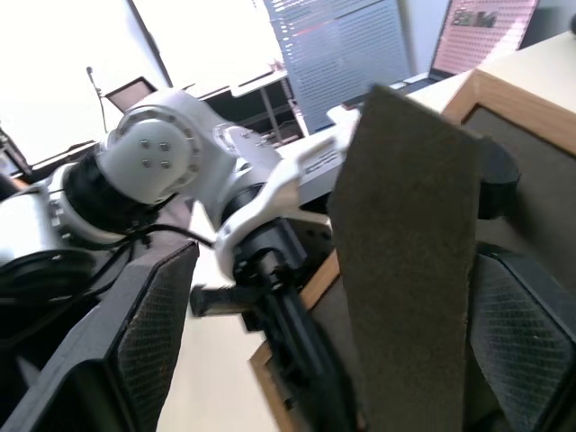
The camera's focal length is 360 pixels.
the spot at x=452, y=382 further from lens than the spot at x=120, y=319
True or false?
true
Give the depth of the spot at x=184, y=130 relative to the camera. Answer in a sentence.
Relative to the camera, the spot at x=184, y=130 sits at a depth of 0.217 m.
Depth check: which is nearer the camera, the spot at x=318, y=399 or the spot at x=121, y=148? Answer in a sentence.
Measured from the camera, the closer of the spot at x=318, y=399 and the spot at x=121, y=148 is the spot at x=318, y=399.
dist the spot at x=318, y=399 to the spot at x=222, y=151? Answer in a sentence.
The direct distance between the spot at x=318, y=399 and the spot at x=222, y=151 works out to 0.147 m.
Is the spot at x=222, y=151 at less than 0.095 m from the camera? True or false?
false
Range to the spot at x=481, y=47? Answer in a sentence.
The spot at x=481, y=47 sits 0.886 m from the camera.
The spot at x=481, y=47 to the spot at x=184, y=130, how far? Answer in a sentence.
The spot at x=481, y=47 and the spot at x=184, y=130 sit about 0.949 m from each other.
